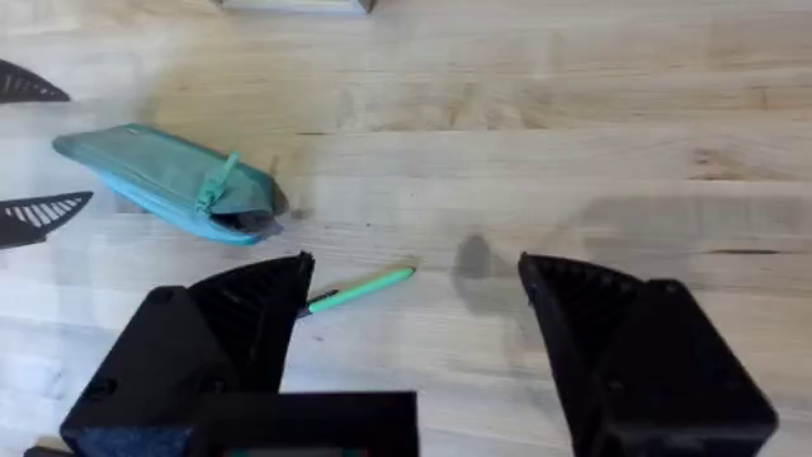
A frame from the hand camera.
Quick one: depth of the bag? -> 42.9 cm.
I'd like the real length of the bag, please. -> 21.4 cm.
